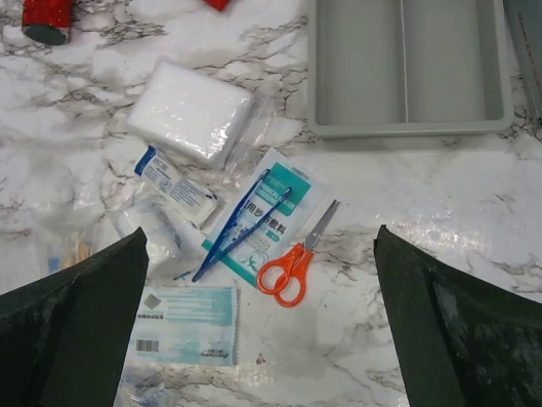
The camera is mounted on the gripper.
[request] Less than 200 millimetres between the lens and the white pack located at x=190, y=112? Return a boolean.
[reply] False
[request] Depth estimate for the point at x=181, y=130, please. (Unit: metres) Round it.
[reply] Approximately 0.33 metres.
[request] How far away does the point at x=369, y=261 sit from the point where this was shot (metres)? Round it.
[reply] Approximately 0.31 metres.
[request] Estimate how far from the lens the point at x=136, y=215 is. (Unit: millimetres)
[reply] Approximately 320 millimetres.
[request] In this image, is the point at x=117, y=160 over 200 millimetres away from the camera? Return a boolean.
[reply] True
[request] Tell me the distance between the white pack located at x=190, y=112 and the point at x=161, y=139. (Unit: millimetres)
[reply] Approximately 34 millimetres.
